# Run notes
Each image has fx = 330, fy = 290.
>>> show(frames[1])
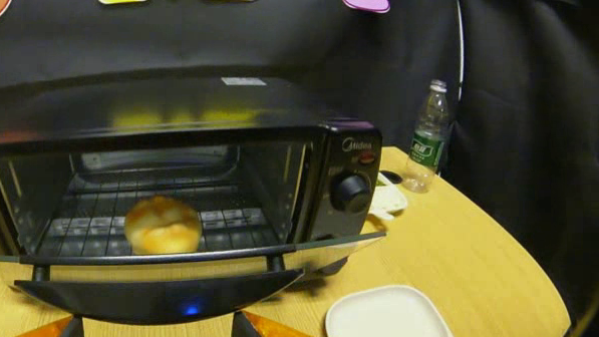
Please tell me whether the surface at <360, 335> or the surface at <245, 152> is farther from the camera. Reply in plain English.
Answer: The surface at <245, 152>.
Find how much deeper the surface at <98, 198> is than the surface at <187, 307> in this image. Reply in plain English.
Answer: It's 20.3 centimeters deeper.
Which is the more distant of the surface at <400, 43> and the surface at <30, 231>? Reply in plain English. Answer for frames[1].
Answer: The surface at <400, 43>, I'd say.
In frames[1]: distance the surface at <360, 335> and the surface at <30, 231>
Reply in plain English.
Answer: Roughly 32.5 centimeters in a straight line.
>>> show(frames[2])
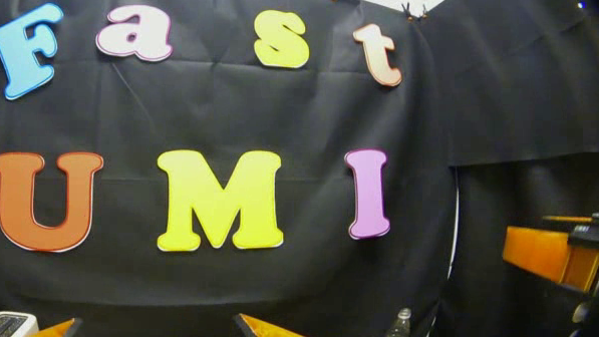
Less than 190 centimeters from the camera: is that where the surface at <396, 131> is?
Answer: yes
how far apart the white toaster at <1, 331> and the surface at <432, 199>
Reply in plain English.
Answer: Straight line: 124.5 centimeters.
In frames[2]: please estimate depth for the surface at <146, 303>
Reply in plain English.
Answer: Its depth is about 63.4 centimeters.
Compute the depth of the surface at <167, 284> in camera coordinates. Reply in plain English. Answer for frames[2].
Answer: Estimated at 66.9 centimeters.
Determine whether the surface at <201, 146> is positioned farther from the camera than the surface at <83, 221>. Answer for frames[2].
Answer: yes
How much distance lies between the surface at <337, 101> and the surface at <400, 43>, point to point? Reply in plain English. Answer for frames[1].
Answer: Looks like 27.2 centimeters.
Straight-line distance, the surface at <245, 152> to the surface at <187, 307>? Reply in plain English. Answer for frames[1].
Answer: Straight line: 29.6 centimeters.
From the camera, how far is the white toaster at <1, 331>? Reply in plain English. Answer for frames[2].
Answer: Close to 32.9 centimeters.
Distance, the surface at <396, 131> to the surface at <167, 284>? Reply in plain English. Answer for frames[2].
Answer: Just about 83.5 centimeters.
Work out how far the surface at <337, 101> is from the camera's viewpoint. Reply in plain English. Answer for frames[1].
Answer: It's 74.4 centimeters away.
